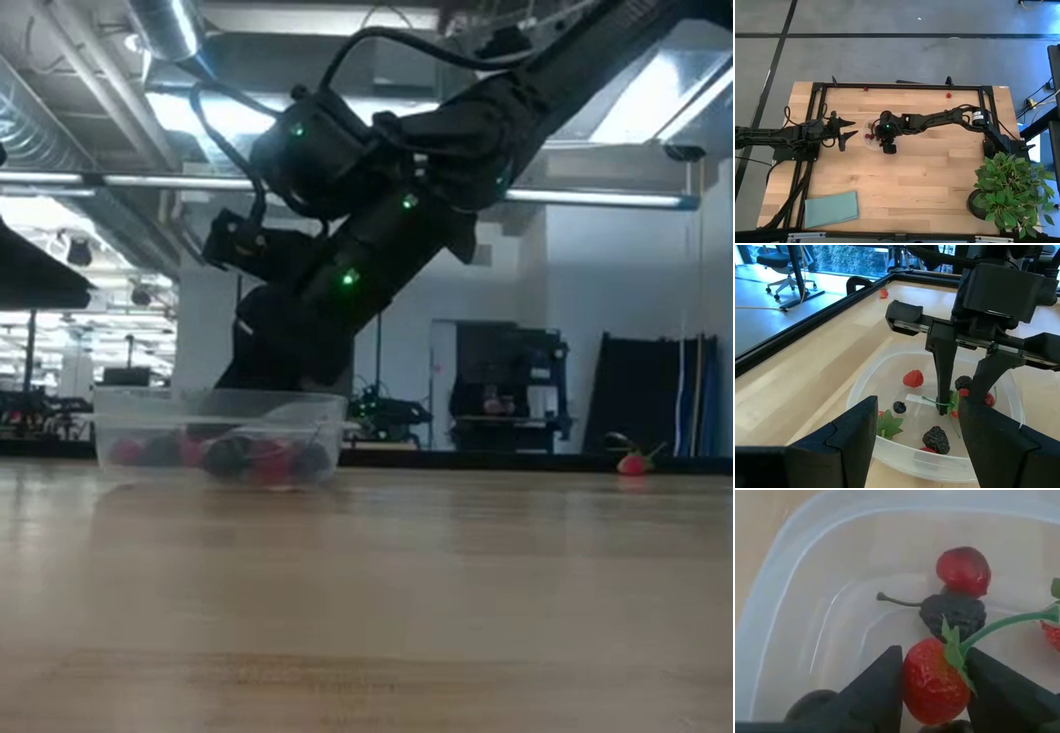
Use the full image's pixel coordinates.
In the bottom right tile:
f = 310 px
### More than 1.6 inches wide: is that true of the small red berry located at (963, 570)? Format: JSON
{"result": false}

